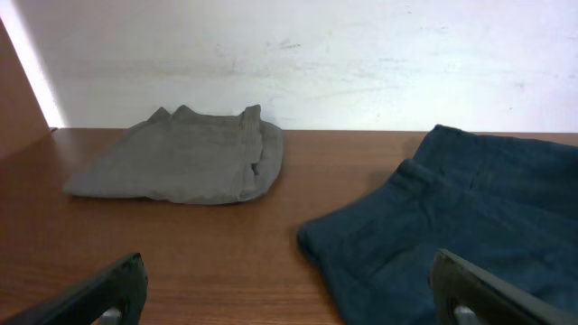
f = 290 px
Distance from the fingertips to the navy cloth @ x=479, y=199: 41.3 centimeters.
